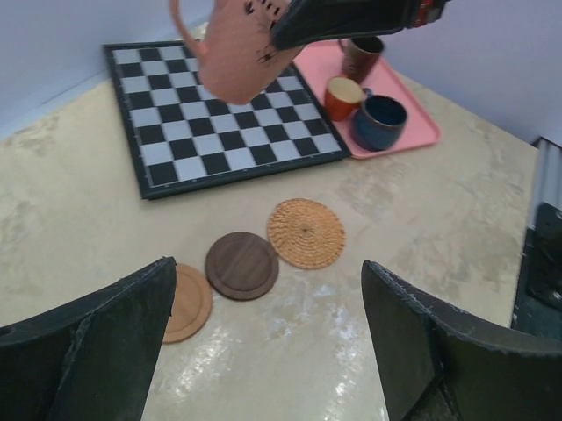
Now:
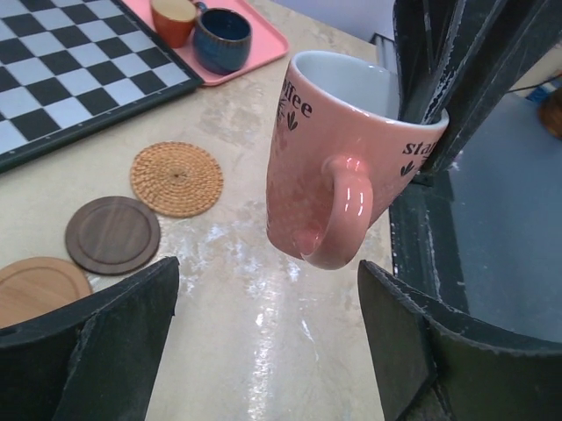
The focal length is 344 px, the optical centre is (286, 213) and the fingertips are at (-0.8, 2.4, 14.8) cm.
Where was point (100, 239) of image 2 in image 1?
[230, 265]
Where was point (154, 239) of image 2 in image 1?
[270, 280]
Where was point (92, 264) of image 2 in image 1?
[219, 284]
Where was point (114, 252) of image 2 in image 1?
[237, 279]
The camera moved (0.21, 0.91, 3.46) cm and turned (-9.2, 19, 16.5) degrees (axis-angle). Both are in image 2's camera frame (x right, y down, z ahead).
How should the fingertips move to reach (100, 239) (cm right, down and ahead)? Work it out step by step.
In image 1: (230, 265)
Lens distortion: small, but the shift is too small to rely on once the turn is undone
Estimated depth ≈ 34.3 cm
Right of the camera ≈ -18.8 cm
Down from the camera ≈ 2.6 cm
From the fingertips = (right, down, depth) - fingertips = (-18.8, 2.6, 34.3) - (-0.8, 2.4, 14.8) = (-18.0, 0.2, 19.5) cm
Would the fingertips close on that exact spot? no
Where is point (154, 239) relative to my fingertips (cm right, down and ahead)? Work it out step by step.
In image 1: (270, 280)
Lens distortion: small, but the shift is too small to rely on once the turn is undone
Estimated depth ≈ 36.2 cm
Right of the camera = (x - centre x) × depth / focal length = (154 - 286) × 36.2 / 344 = -13.9 cm
Down from the camera = (y - centre y) × depth / focal length = (239 - 213) × 36.2 / 344 = 2.7 cm
From the fingertips = (right, down, depth) - fingertips = (-13.9, 2.7, 36.2) - (-0.8, 2.4, 14.8) = (-13.1, 0.3, 21.4) cm
Would the fingertips close on that exact spot? no
